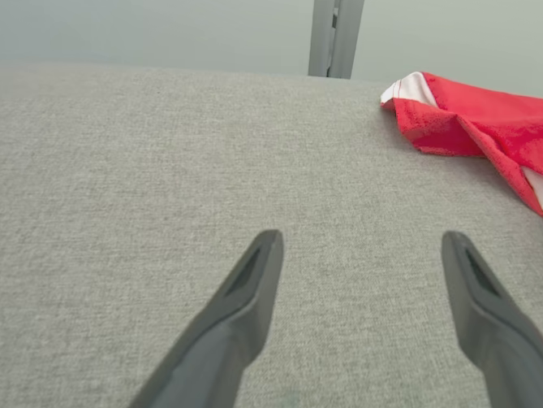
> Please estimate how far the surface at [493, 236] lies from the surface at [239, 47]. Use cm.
53.5 cm
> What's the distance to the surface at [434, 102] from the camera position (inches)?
11.9 in
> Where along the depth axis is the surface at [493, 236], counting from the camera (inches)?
8.1 in
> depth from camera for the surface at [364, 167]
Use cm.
25.1 cm
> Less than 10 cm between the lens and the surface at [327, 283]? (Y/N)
N
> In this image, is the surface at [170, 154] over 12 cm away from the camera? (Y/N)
Y
